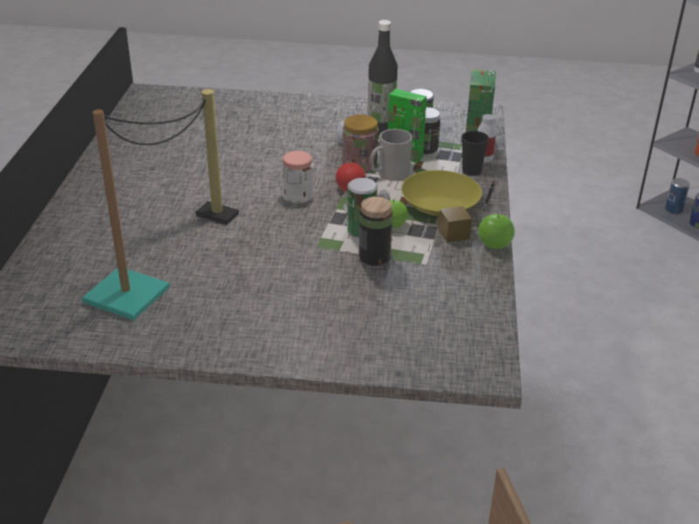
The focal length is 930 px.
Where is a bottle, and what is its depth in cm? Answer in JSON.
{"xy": [382, 78], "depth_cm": 239.7}
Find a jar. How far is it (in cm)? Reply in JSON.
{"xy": [360, 141], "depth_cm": 227.5}
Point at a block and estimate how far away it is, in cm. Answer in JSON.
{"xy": [454, 224], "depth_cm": 206.2}
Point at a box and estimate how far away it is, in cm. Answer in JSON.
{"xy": [409, 118], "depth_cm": 231.6}
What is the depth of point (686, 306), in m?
3.052
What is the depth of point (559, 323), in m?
2.972
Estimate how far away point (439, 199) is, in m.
2.226
